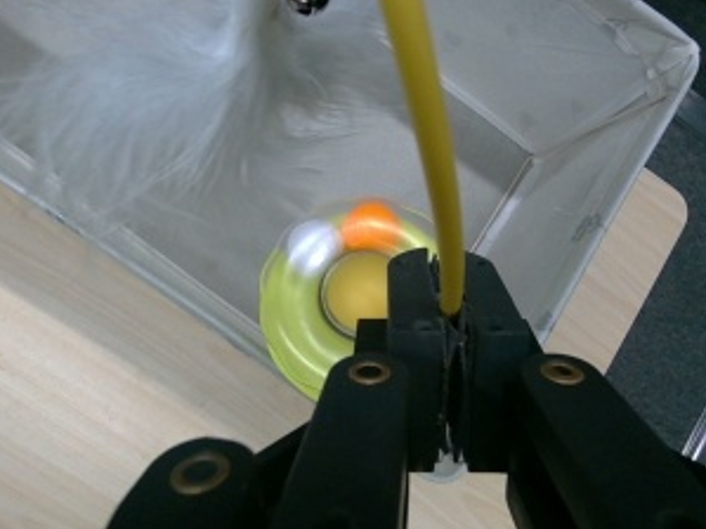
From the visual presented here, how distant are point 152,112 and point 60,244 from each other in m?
0.130

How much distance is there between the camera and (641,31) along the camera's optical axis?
285 millimetres

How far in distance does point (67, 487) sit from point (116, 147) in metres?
0.269

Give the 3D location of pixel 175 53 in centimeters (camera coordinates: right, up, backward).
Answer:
(-15.0, 18.0, -44.6)

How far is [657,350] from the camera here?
111.0 centimetres

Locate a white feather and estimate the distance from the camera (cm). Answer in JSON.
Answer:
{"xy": [145, 83], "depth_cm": 44.1}

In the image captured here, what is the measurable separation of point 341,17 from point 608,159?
0.904 feet

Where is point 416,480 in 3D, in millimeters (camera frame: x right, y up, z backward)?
(54, -180, -425)

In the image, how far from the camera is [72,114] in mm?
434

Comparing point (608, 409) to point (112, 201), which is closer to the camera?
point (608, 409)

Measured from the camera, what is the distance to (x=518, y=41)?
1.188 ft

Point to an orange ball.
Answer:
(369, 225)

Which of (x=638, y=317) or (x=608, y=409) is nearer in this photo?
(x=608, y=409)

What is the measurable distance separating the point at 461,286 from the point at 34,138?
1.482 feet

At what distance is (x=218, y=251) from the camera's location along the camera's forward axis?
43.1cm

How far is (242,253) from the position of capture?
0.433 metres

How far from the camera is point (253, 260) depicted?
433 millimetres

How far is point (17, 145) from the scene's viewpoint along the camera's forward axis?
16.86 inches
